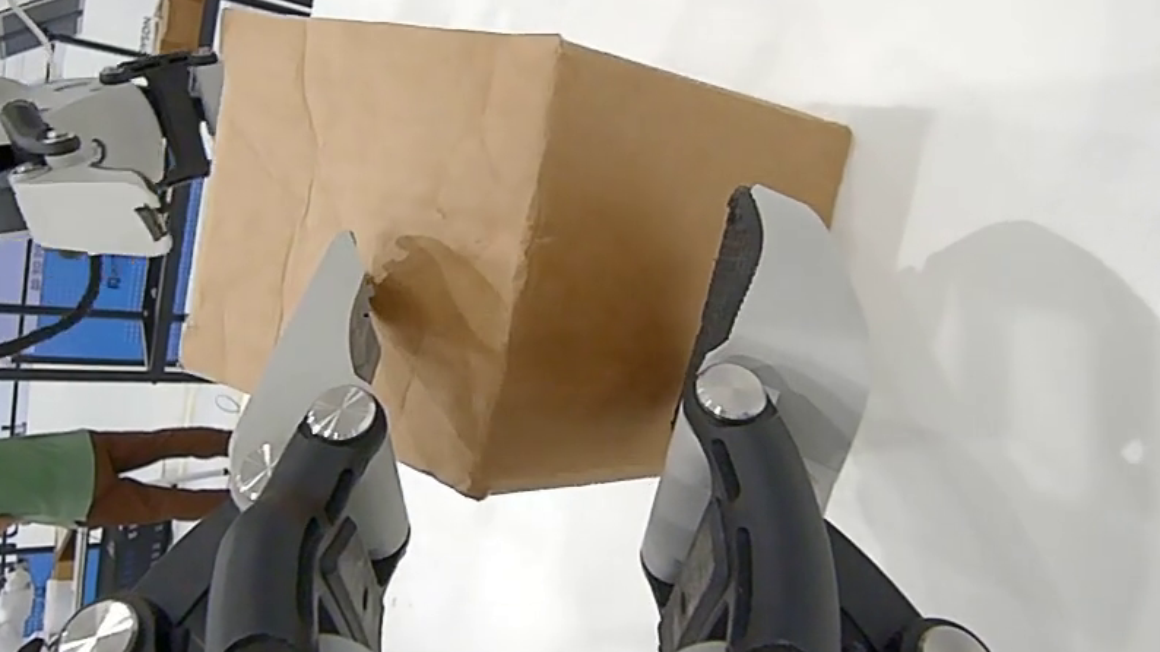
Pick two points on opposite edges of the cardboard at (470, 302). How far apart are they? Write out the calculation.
Actual size ≈ 7.7 cm
Endpoints: (420, 468), (552, 37)
Size in pixels = sqrt((552 - 420)^2 + (468 - 37)^2) = 451 px
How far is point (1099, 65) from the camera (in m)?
0.114
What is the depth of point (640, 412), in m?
0.127
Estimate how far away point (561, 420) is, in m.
0.121
